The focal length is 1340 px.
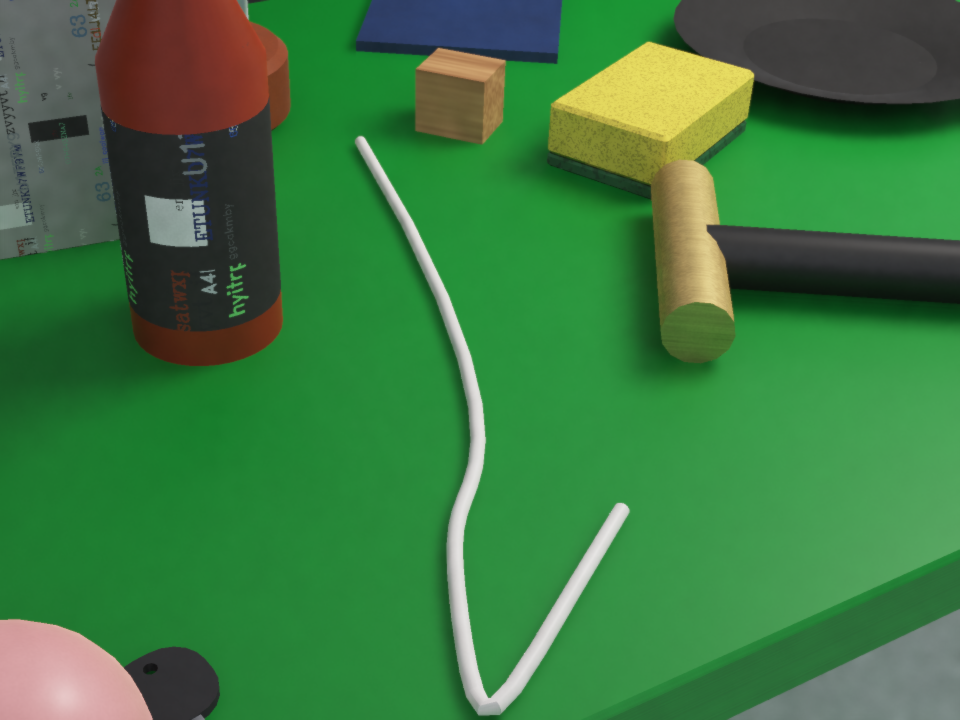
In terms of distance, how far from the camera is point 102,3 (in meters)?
0.490

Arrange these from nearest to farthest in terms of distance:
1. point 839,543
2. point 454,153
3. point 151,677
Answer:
point 151,677, point 839,543, point 454,153

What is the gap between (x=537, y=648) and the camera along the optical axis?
0.369 m

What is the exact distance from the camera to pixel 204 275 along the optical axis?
45.6 centimetres

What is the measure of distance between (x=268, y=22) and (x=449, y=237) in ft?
0.821

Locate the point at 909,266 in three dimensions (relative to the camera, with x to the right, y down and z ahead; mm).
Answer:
(164, -36, 511)

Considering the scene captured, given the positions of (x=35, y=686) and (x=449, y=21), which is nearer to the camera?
(x=35, y=686)

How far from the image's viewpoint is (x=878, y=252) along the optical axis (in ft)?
1.682

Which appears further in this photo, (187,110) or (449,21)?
(449,21)

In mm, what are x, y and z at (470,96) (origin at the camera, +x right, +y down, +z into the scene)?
(-4, -121, 616)

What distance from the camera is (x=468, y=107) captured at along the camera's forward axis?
61.9 cm

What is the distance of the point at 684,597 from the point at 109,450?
191 mm

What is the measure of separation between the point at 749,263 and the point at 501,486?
0.149 m

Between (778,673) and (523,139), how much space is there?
0.317 m

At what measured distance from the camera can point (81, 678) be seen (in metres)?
0.285

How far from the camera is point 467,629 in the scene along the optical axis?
37.4 cm

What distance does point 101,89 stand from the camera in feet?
1.413

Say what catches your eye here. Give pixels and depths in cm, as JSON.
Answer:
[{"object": "sponge", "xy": [648, 116], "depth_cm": 58.6}, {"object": "block", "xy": [459, 95], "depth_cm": 61.7}]
